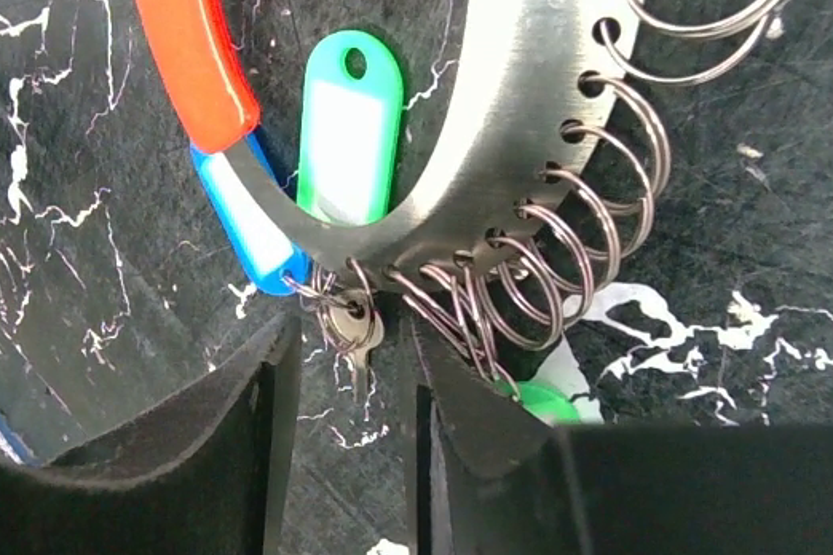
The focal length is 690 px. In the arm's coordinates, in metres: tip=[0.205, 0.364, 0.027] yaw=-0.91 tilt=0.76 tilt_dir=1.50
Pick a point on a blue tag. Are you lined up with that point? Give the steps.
Blue tag: at (270, 255)
Spot straight below the gripper: (359, 319)
Offset right in the picture ≈ -0.024 m
Offset up in the picture ≈ 0.010 m
Picture right, in the arm's axes = (cos(yaw), sin(yaw)) = (cos(-0.91), sin(-0.91)) = (0.614, -0.790)
Picture up, in the arm's axes = (-sin(yaw), cos(yaw)) = (0.790, 0.614)
Move = offset right × picture right + offset up × picture up = -0.024 × (0.614, -0.790) + 0.010 × (0.790, 0.614) = (-0.007, 0.025) m
Target = tip + move = (0.205, 0.364) + (-0.007, 0.025) = (0.198, 0.389) m
Distance to move = √((-0.007)² + 0.025²) = 0.026 m
Lined up (within 0.02 m)? 0.026 ≥ 0.02, so no
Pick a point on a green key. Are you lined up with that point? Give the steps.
Green key: at (350, 99)
Spot straight below the gripper: (359, 319)
Offset right in the picture ≈ -0.001 m
Offset up in the picture ≈ 0.048 m
Picture right, in the arm's axes = (cos(yaw), sin(yaw)) = (cos(-0.91), sin(-0.91)) = (0.614, -0.790)
Picture up, in the arm's axes = (-sin(yaw), cos(yaw)) = (0.790, 0.614)
Move = offset right × picture right + offset up × picture up = -0.001 × (0.614, -0.790) + 0.048 × (0.790, 0.614) = (0.037, 0.030) m
Target = tip + move = (0.205, 0.364) + (0.037, 0.030) = (0.242, 0.394) m
Distance to move = √(0.037² + 0.030²) = 0.048 m
Lined up (within 0.02 m)? 0.048 ≥ 0.02, so no
